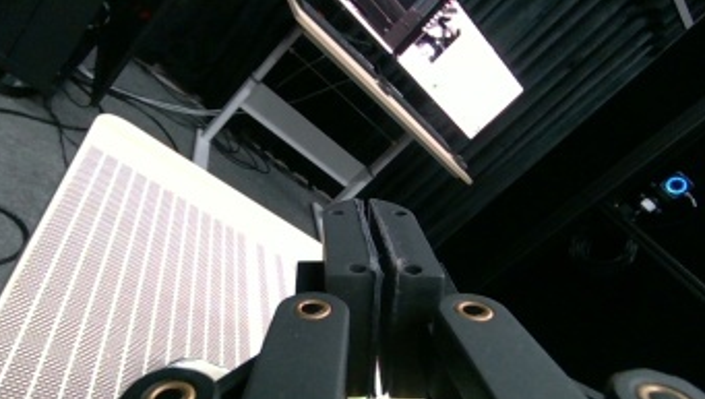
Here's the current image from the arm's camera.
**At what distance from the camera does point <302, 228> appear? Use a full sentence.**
From where the picture was taken, point <302, 228> is about 2.10 m away.

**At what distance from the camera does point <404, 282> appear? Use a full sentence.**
From where the picture was taken, point <404, 282> is about 0.08 m away.

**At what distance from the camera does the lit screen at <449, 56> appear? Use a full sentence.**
From where the picture was taken, the lit screen at <449, 56> is about 1.97 m away.

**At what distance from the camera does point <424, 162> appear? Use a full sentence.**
From where the picture was taken, point <424, 162> is about 2.57 m away.

